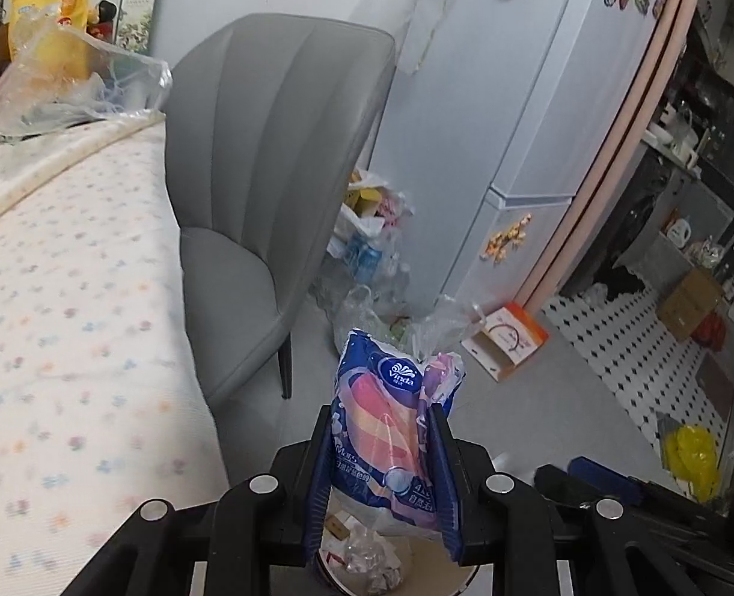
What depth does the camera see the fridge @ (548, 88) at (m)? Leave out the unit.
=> 0.648
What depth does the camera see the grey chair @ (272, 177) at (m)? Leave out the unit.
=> 0.618
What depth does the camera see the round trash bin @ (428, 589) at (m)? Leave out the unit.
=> 0.426
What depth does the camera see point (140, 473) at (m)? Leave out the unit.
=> 0.127
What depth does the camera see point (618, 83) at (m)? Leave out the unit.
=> 0.734
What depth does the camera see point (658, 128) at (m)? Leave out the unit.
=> 1.133
